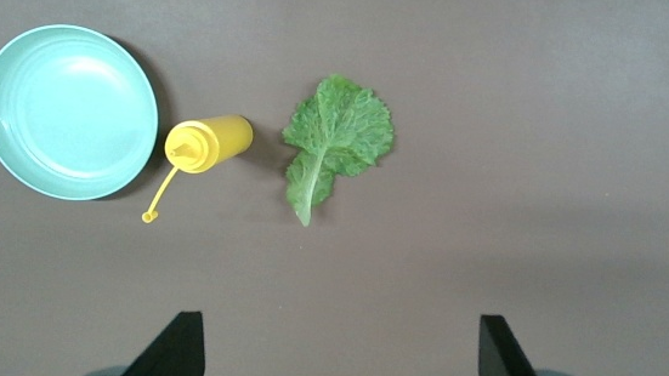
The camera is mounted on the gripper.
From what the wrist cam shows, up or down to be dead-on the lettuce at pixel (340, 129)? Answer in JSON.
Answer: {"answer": "up"}
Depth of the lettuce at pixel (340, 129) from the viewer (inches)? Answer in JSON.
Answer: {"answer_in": 21.3}
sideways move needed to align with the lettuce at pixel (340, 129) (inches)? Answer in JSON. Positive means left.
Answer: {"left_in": 1.1}
